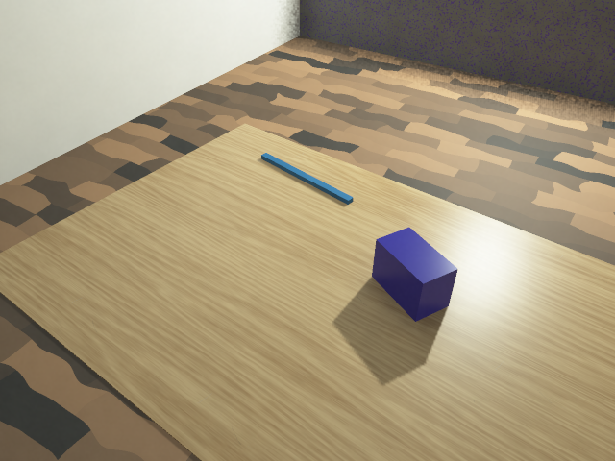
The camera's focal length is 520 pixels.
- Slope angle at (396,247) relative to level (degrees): 0 deg
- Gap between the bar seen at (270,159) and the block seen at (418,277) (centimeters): 11.7 centimetres
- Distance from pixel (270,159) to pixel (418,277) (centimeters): 31.1 centimetres
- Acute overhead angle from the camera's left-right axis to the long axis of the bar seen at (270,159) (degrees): 43 deg
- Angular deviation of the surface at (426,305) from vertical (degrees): 0 deg
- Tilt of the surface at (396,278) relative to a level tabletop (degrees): 90 deg
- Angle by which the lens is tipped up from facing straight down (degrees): 52 deg
